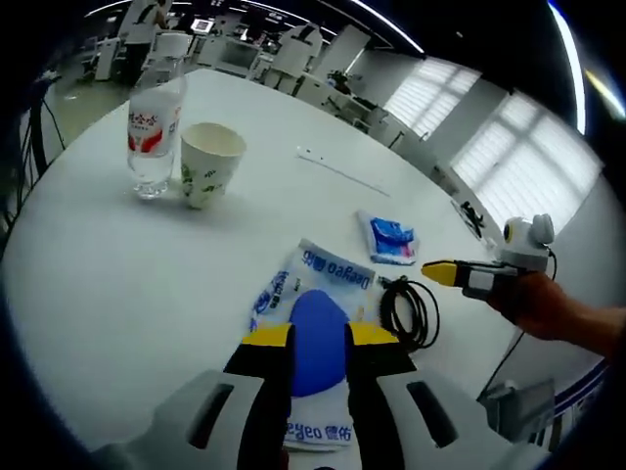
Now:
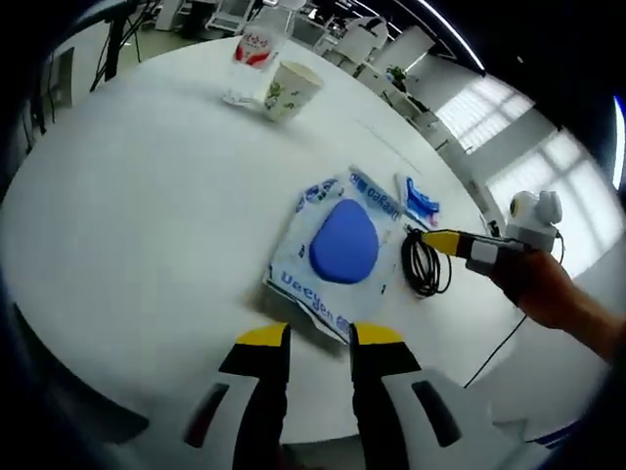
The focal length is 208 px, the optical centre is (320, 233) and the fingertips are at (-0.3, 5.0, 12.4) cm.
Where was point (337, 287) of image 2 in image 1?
[320, 397]
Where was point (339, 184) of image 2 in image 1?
[293, 275]
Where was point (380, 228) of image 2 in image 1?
[352, 306]
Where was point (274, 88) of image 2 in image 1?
[185, 172]
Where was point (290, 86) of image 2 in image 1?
[200, 167]
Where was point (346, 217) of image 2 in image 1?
[311, 315]
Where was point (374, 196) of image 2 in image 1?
[336, 271]
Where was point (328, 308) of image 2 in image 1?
[313, 426]
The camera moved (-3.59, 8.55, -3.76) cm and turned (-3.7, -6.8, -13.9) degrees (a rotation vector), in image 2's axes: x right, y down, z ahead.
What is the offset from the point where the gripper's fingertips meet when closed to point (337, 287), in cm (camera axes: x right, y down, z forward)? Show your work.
Same point in image 1: (320, 397)
Lens distortion: too large to triangulate
Estimated depth ≈ 18.9 cm
Right of the camera ≈ 1.7 cm
Down from the camera ≈ 5.0 cm
Offset = (right, down, depth) − fingertips = (1.7, 5.0, 18.9) − (-0.3, 5.0, 12.4) = (2.0, 0.0, 6.5) cm
Is that point where the fingertips would close? no
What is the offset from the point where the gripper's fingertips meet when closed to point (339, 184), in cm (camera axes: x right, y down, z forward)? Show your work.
Same point in image 1: (293, 275)
Lens distortion: small
Without the rotation = (293, 275) rotated by (3.7, 6.8, 13.9) degrees = (310, 256)
Disparity in y = 256 − 184 = 72 px
Pixels from centre = 256 − 233 = 23 px
Depth = (focal length × move down − pixels from centre × move ahead) / disparity = (208 × 8.55 − 23 × (-3.76)) / 72 = (1778.4 − (-86.48)) / 72 = 1864.88 / 72 = 25.9 cm
Right of the camera ≈ 2.5 cm
Down from the camera ≈ -6.3 cm
Offset = (right, down, depth) − fingertips = (2.5, -6.3, 25.9) − (-0.3, 5.0, 12.4) = (2.8, -11.3, 13.5) cm
Is that point where the fingertips would close? no
